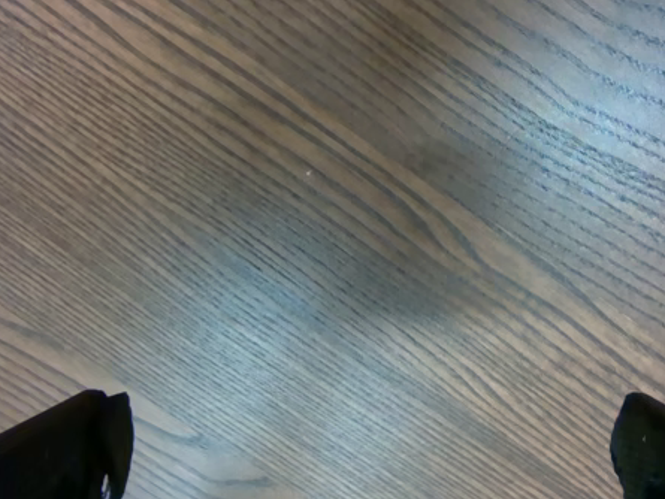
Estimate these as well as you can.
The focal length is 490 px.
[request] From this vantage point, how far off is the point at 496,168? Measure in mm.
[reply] The point at 496,168 sits about 174 mm away.
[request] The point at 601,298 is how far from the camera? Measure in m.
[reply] Close to 0.181 m.
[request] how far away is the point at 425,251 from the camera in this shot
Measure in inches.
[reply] Close to 7.4 in.
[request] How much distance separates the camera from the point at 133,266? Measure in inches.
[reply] Maybe 8.4 in.
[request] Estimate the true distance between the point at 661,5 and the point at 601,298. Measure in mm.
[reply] That's roughly 102 mm.
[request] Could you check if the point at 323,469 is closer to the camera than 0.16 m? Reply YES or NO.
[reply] NO
